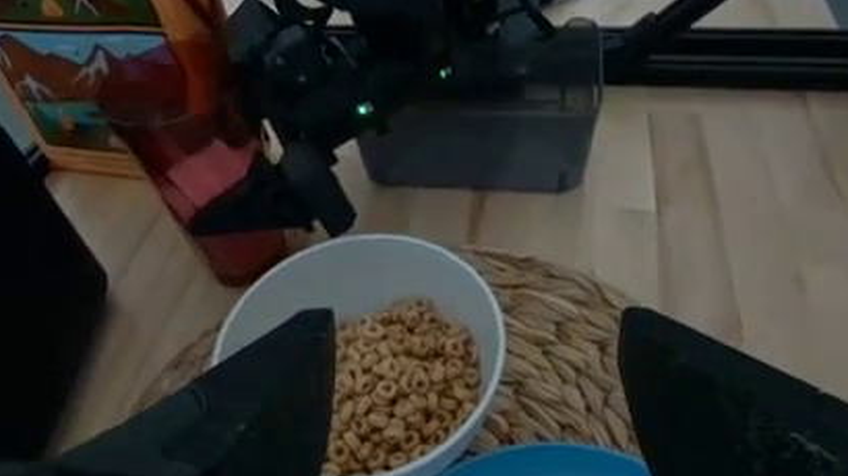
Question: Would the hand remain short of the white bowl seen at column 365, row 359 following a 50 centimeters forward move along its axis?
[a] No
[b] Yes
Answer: [a] No

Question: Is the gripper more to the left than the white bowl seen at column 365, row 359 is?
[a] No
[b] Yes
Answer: [a] No

